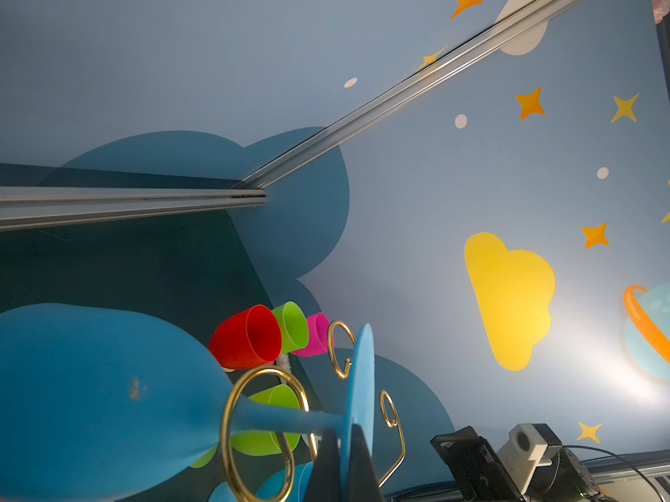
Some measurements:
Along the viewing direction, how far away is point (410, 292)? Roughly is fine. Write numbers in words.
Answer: seventy-three centimetres
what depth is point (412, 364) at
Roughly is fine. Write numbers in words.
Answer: seventy-seven centimetres
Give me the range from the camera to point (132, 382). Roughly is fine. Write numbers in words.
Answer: nine centimetres
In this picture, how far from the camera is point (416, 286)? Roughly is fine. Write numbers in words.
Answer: seventy-two centimetres
